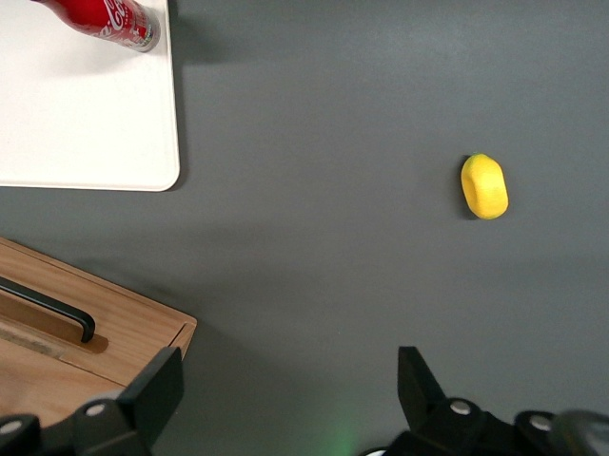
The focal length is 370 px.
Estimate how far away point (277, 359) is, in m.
0.584
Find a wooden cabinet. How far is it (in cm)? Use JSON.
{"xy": [67, 352], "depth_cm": 40.9}
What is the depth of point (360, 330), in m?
0.562
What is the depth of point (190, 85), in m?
0.467
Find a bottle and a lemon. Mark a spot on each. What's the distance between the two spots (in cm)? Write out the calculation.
Bottle: at (100, 19), depth ~ 34.6 cm
Lemon: at (484, 185), depth ~ 44.1 cm
Gap across the image ~ 43.7 cm
Depth gap = 44.1 - 34.6 = 9.5 cm
Distance = sqrt(gap across the image**2 + depth gap**2) = sqrt(43.7**2 + 9.5**2) = 44.7 cm
